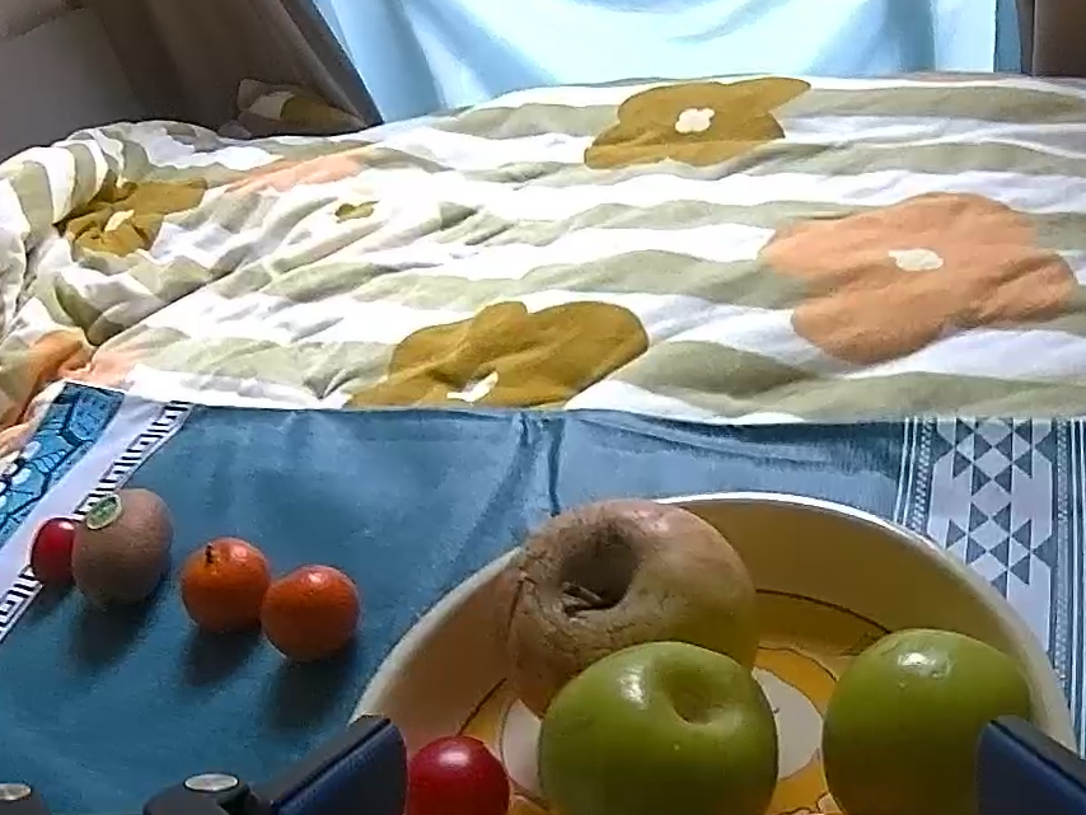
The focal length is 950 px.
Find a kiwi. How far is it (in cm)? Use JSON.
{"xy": [123, 533], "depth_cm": 36.6}
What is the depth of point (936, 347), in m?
0.750
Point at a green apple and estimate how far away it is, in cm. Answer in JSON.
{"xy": [660, 740], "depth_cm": 19.2}
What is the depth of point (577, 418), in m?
0.417
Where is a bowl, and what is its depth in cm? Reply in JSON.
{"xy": [837, 574], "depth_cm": 30.0}
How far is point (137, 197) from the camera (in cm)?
128.0
